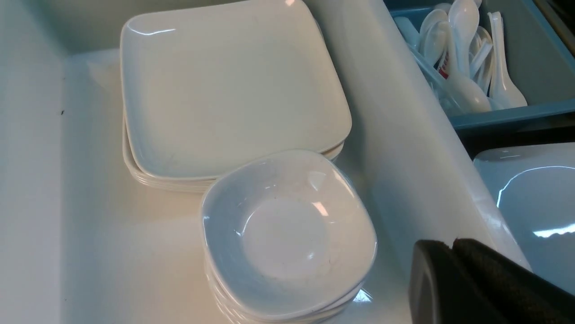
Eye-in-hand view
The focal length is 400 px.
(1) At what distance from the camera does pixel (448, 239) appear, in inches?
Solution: 13.6
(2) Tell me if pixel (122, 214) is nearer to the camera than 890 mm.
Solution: Yes
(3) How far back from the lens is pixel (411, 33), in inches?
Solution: 22.3
